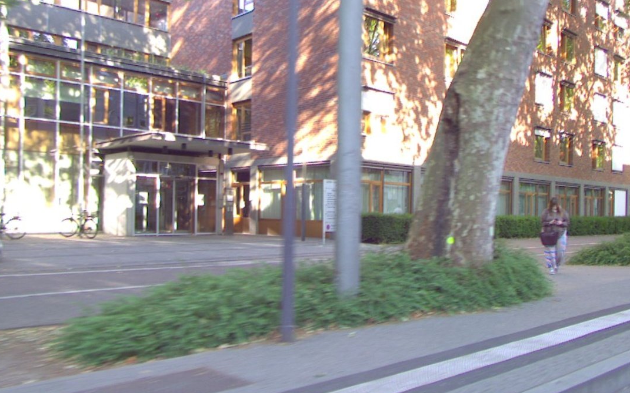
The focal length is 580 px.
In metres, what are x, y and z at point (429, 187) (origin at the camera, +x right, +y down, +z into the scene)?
(1.62, -0.12, 8.45)

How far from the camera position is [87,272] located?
442 inches

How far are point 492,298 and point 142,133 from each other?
16.1 m

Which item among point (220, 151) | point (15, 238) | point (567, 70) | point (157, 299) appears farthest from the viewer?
point (567, 70)

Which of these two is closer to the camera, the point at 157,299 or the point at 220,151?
the point at 157,299

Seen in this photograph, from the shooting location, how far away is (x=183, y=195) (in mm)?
27267

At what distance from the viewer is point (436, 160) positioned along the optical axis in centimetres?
846

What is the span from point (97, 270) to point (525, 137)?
26884 mm

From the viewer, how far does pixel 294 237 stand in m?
5.28

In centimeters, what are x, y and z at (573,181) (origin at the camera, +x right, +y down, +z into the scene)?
(1590, -90, 3724)

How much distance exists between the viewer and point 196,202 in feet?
80.3

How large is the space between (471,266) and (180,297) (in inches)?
149

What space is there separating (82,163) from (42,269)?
50.7ft

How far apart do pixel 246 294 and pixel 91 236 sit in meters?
16.3

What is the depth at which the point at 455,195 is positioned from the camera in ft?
26.6

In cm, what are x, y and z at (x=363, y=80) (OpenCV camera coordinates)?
(55, -127, 674)

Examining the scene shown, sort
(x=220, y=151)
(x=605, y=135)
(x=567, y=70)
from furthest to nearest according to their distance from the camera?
(x=605, y=135) → (x=567, y=70) → (x=220, y=151)

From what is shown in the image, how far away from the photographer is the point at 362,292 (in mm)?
6568

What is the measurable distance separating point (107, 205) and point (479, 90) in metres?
19.0

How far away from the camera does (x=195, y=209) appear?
3032 centimetres

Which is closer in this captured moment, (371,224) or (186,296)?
(186,296)

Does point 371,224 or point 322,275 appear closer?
point 322,275

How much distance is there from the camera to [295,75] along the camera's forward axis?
535 centimetres
